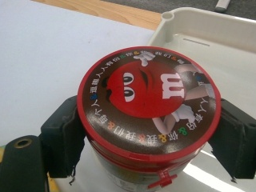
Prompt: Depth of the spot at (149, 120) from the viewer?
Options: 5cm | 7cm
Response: 7cm

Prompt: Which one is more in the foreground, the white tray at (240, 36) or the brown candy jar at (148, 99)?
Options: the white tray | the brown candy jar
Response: the brown candy jar

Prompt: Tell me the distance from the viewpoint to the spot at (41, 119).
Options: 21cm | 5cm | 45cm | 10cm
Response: 21cm

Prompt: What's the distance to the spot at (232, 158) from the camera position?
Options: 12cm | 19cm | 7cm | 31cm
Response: 7cm

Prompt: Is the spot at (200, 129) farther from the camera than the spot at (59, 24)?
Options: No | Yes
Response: No

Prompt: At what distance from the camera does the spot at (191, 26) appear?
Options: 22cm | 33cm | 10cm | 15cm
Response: 22cm

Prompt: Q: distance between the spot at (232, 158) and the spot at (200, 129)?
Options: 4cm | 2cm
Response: 2cm

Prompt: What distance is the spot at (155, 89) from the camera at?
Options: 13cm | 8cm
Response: 8cm

